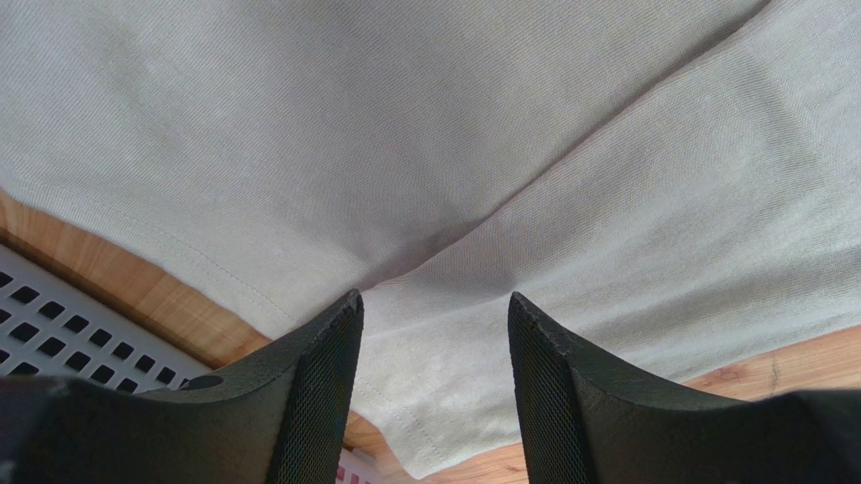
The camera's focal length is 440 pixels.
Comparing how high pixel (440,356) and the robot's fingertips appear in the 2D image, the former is lower.
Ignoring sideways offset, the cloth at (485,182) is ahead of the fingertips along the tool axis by 0.9 in.
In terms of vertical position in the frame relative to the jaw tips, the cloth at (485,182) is further up.
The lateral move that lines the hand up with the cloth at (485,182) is 0.6 in to the right.
